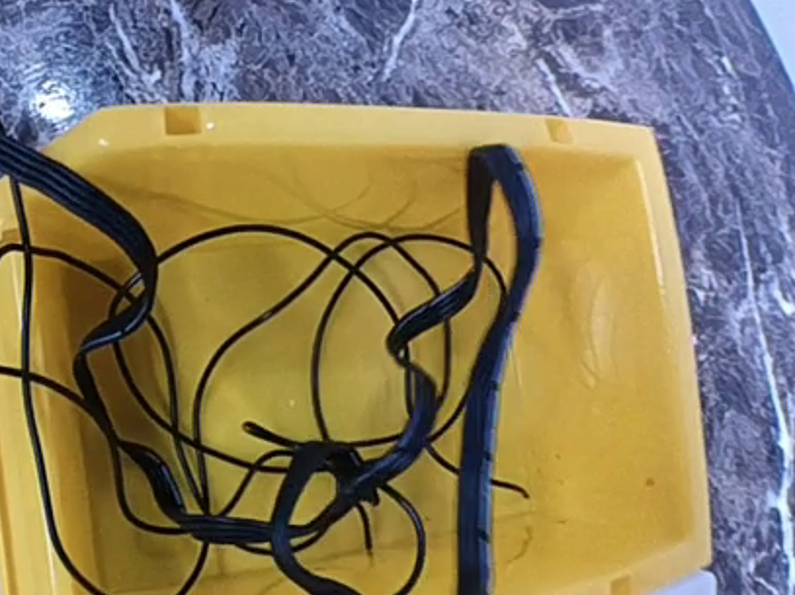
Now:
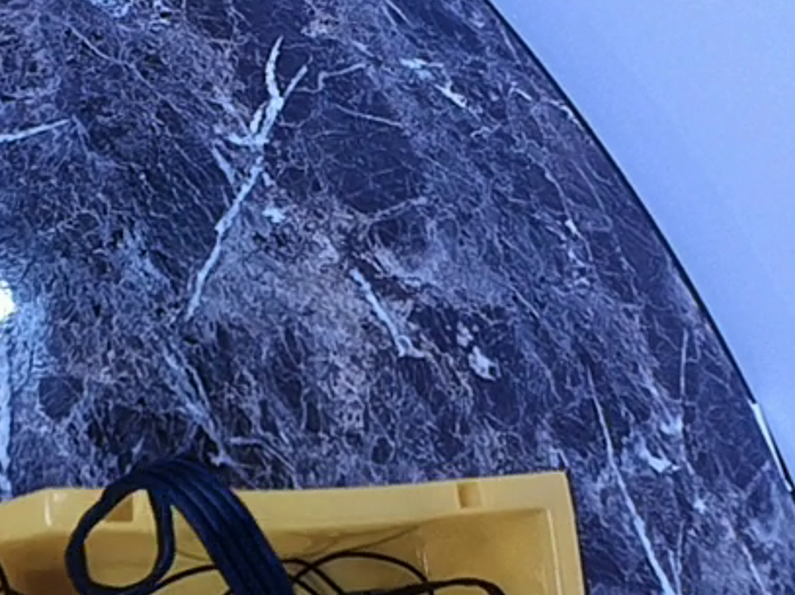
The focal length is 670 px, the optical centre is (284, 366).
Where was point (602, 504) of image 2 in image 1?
[740, 333]
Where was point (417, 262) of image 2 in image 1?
[595, 64]
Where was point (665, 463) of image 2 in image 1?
[792, 308]
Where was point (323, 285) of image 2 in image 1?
[512, 69]
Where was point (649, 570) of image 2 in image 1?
[771, 407]
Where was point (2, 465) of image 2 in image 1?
hidden
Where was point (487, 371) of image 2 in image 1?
hidden
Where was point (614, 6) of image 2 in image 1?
out of view
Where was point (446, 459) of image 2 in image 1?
hidden
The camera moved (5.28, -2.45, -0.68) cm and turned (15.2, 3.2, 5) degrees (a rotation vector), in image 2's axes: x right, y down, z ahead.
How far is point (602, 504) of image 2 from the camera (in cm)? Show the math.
Match in image 1: (740, 333)
Lens distortion: too large to triangulate
Depth ~ 27.2 cm
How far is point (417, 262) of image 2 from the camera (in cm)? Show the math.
Match in image 1: (595, 64)
Lens distortion: too large to triangulate
Depth ~ 28.9 cm
